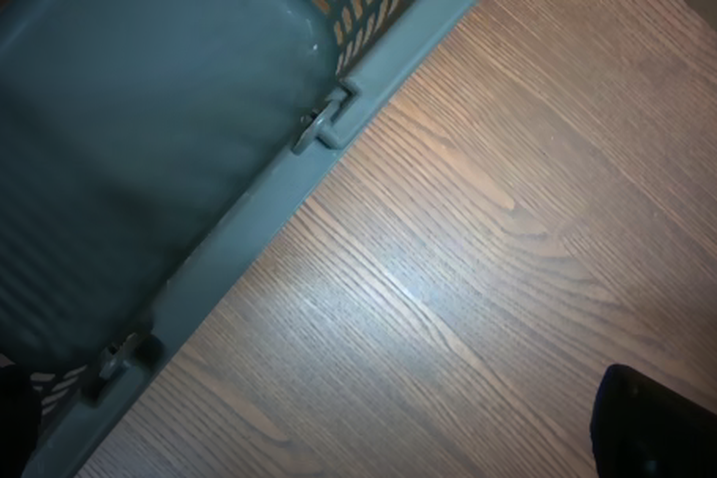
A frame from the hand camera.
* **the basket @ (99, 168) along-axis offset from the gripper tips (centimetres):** 33.3
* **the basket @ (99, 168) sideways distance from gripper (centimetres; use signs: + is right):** -16.0
